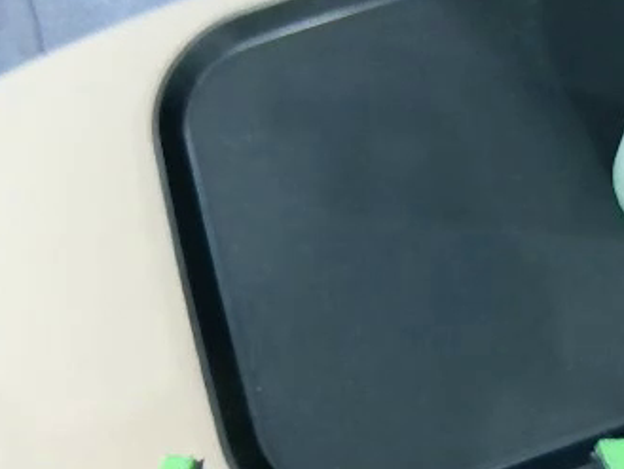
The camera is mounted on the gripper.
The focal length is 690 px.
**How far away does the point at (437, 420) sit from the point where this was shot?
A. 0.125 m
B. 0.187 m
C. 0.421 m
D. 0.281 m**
D.

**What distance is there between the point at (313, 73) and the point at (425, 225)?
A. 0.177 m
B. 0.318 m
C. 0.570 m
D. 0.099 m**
D.

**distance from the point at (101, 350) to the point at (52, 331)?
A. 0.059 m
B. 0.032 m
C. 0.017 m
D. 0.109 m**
B.

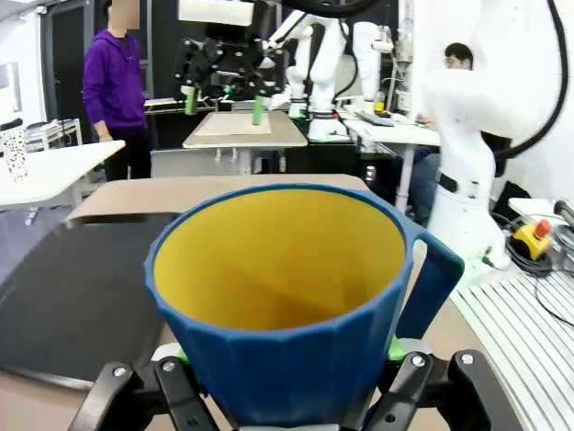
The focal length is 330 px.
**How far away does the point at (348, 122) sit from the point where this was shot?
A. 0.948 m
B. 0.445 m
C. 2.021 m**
C.

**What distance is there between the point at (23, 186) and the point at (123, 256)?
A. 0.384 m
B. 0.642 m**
B.

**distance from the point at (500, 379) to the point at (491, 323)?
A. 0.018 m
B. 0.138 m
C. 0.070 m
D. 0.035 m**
B.

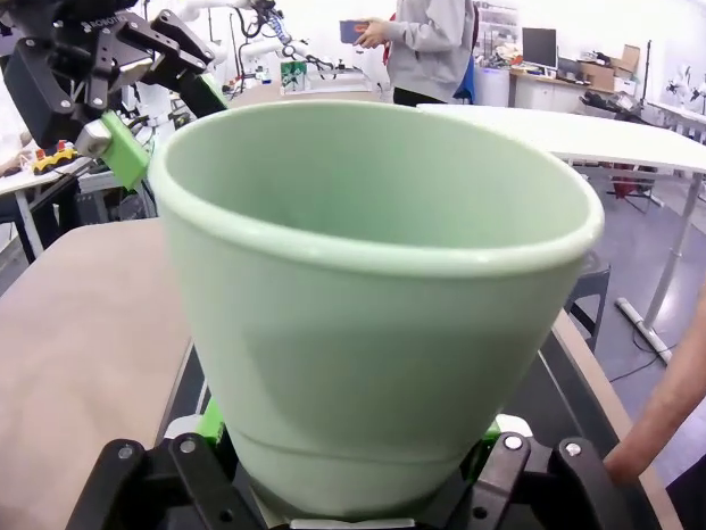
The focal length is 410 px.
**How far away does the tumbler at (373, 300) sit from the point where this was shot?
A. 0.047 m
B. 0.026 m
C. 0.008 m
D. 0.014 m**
A.

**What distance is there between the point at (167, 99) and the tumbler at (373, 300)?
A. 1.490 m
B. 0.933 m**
A.

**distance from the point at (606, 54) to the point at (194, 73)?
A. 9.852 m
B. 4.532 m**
B.

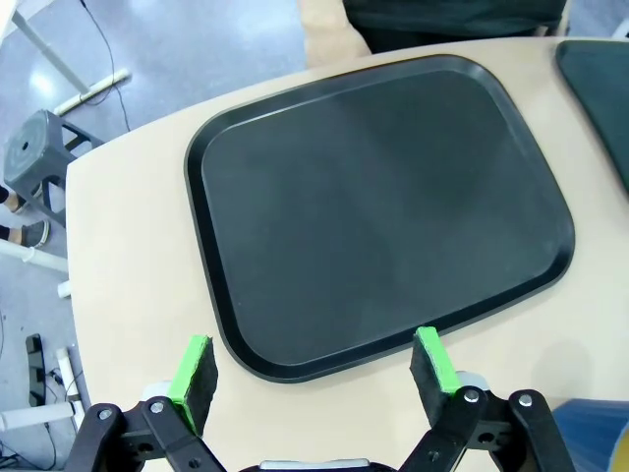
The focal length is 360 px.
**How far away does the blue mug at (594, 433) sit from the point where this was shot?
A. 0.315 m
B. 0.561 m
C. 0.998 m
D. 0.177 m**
D.

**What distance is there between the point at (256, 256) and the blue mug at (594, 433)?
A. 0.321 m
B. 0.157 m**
A.

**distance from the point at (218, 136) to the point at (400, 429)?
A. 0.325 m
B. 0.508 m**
A.

